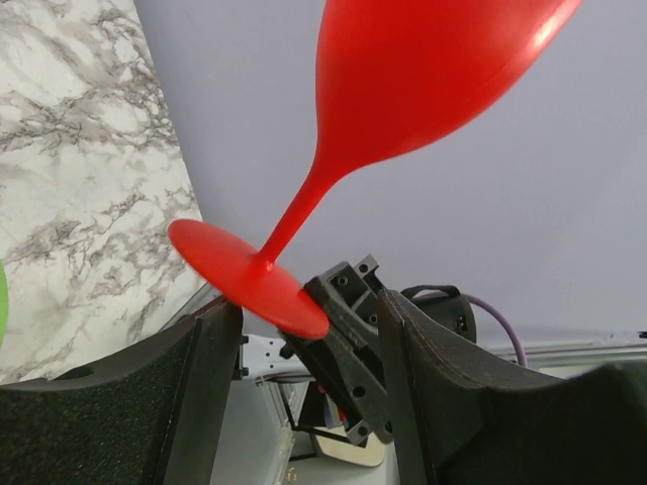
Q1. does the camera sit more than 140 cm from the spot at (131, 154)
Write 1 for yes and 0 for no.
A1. 0

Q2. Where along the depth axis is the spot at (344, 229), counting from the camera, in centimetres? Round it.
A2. About 82 cm.

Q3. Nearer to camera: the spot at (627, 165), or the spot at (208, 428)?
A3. The spot at (208, 428).

